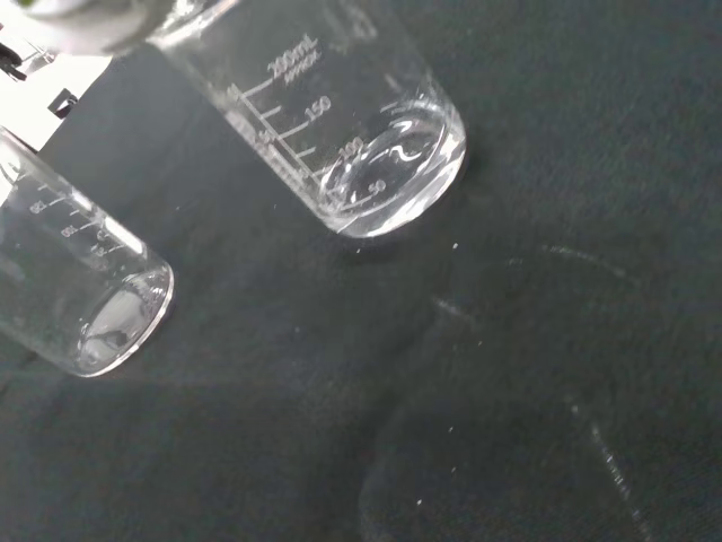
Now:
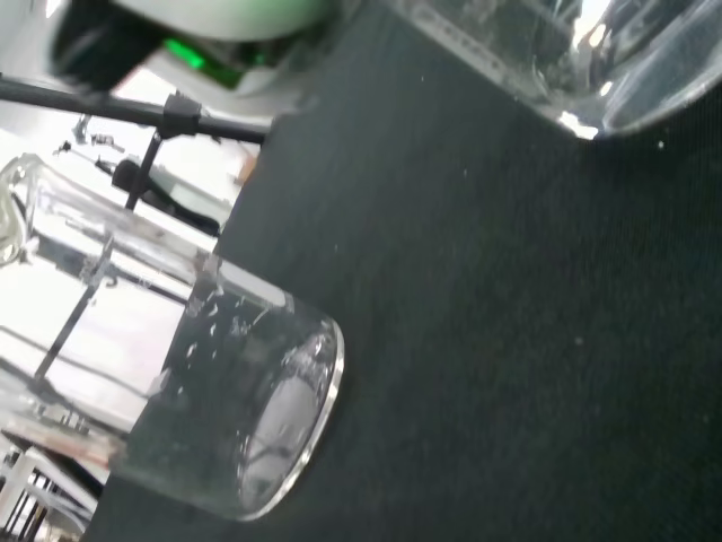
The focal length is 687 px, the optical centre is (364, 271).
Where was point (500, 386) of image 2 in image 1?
[259, 339]
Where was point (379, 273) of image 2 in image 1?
[207, 243]
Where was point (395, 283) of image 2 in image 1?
[216, 255]
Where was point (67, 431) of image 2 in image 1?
out of view
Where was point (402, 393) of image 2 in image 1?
[206, 326]
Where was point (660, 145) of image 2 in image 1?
[361, 248]
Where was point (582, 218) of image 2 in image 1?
[320, 268]
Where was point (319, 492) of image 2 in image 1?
[141, 369]
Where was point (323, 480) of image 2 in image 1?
[145, 363]
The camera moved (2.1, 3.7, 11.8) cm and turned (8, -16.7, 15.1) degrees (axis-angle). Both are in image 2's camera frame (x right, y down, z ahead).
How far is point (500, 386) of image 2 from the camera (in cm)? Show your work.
Match in image 1: (259, 339)
Lens distortion: small
With the camera's turn undone = (259, 339) rotated by (-8, 16.7, -15.1) degrees = (494, 437)
Parallax in y = 437 - 386 = 51 px
Pixels from centre = 437 - 271 = 166 px
Depth = (focal length * move down - pixels from centre * move ahead) / parallax = (687 * 3.7 - 166 * 11.8) / 51 = (2541.9 - 1958.8) / 51 = 583.1 / 51 = 11.4 cm
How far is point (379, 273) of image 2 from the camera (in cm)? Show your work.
Match in image 1: (207, 243)
Lens distortion: small
With the camera's turn undone = (207, 243) rotated by (-8, 16.7, -15.1) degrees = (418, 353)
Parallax in y = 353 - 273 = 80 px
Pixels from centre = 353 - 271 = 82 px
Depth = (focal length * move down - pixels from centre * move ahead) / parallax = (687 * 3.7 - 82 * 11.8) / 80 = (2541.9 - 967.6) / 80 = 1574.3 / 80 = 19.7 cm
